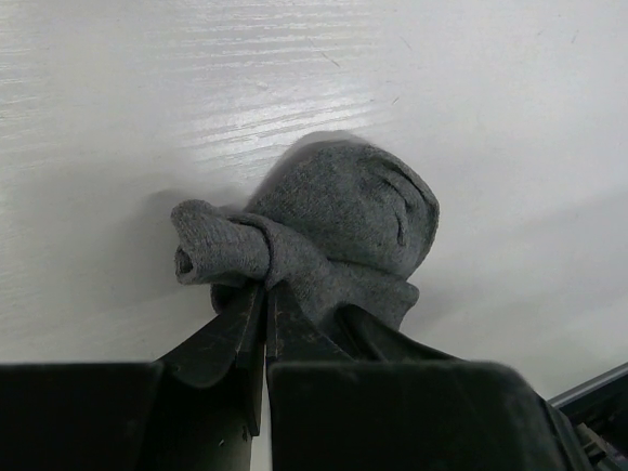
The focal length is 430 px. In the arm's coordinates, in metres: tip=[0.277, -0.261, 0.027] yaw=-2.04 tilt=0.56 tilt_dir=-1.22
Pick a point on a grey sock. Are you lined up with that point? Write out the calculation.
Grey sock: pixel (342, 229)
Going straight down, the gripper lands at: (252, 263)
Gap right in the image: about 0.030 m
Gap up in the image: about 0.015 m
Image right, in the arm's axes = (cos(yaw), sin(yaw)) = (cos(-2.04), sin(-2.04)) = (-0.452, -0.892)
Image up, in the arm's axes = (-sin(yaw), cos(yaw)) = (0.892, -0.452)
Move = gap right * image right + gap up * image up = 0.030 * (-0.452, -0.892) + 0.015 * (0.892, -0.452) = (0.000, -0.034) m
Goal = tip + move = (0.277, -0.261) + (0.000, -0.034) = (0.277, -0.295) m
Length of the move = sqrt(0.000^2 + (-0.034)^2) = 0.034 m
Lined up (within 0.02 m)? 0.034 >= 0.02, so no
